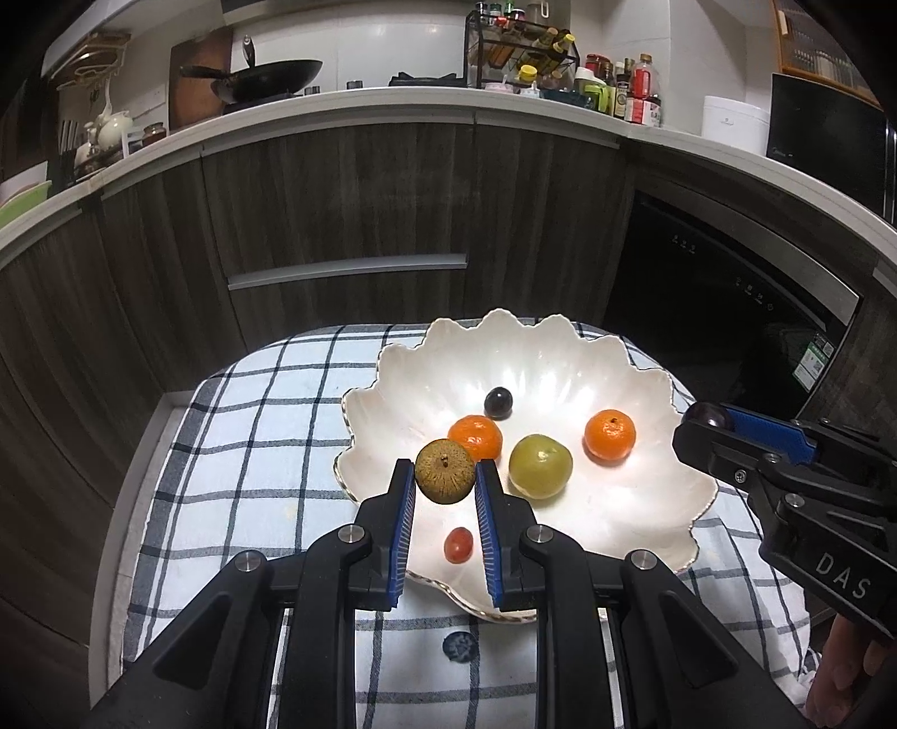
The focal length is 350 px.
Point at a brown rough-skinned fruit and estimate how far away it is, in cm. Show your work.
Pixel: (443, 466)
Opposite edges: (430, 442), (459, 501)
Size in pixels = √((459 − 430)² + (501 − 442)²) = 66 px
Real size ≈ 2.2 cm
Distance from the camera = focal length × real size ÷ size in pixels = 350 × 2.2 ÷ 66 = 11.7 cm
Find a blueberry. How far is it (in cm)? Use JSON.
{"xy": [459, 644], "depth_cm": 16.3}
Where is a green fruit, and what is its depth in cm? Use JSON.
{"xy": [540, 466], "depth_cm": 22.6}
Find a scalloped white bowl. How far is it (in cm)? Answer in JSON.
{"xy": [646, 502], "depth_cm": 22.8}
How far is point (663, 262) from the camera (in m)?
0.61
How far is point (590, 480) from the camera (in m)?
0.26
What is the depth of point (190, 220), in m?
0.56
